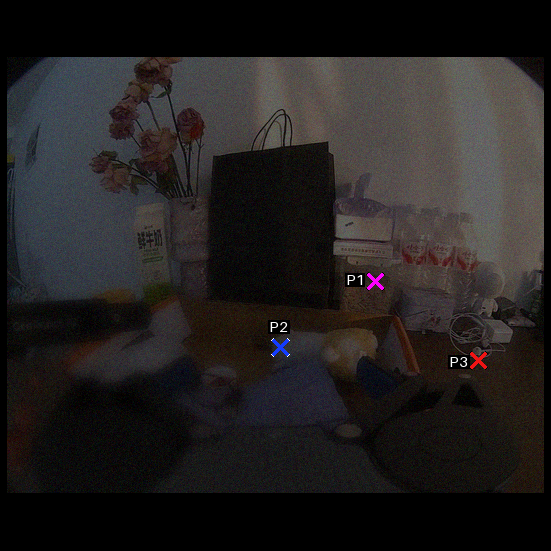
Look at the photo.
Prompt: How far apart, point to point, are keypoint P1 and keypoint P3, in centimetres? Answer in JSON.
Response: {"result_cm": 23.7}

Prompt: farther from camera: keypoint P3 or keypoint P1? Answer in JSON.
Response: {"result": "keypoint P1"}

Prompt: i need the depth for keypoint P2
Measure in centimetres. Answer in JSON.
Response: {"result_cm": 29.1}

